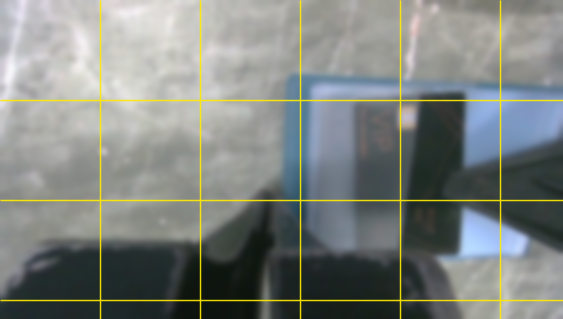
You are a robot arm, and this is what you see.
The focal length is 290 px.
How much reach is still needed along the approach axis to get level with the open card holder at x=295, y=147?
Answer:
1.8 cm
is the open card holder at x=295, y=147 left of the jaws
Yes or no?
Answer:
No
